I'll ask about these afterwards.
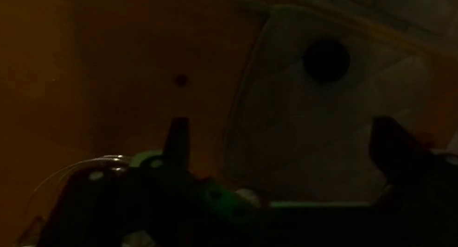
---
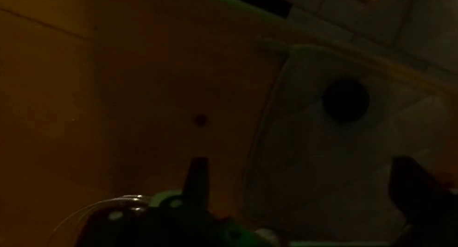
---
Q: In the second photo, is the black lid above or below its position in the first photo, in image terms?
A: below
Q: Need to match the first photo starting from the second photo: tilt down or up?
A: down
